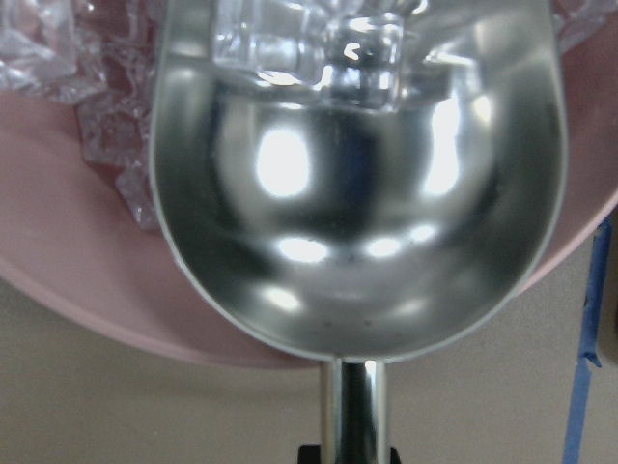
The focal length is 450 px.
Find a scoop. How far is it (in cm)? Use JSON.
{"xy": [359, 188], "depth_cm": 12.3}
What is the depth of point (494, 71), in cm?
12.0
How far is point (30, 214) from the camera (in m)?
0.116
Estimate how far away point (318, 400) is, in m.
0.220
